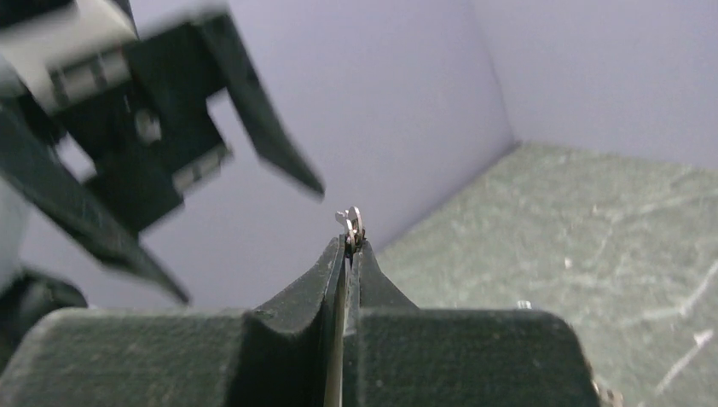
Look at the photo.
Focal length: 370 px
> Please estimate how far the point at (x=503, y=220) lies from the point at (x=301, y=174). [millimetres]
568 mm
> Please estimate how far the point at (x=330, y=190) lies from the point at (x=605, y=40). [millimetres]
546 mm
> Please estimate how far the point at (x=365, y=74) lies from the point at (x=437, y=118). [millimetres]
195 mm
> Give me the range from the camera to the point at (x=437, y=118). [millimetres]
814 mm
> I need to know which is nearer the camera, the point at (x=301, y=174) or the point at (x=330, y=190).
the point at (x=301, y=174)
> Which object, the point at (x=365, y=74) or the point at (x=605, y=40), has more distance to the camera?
the point at (x=365, y=74)
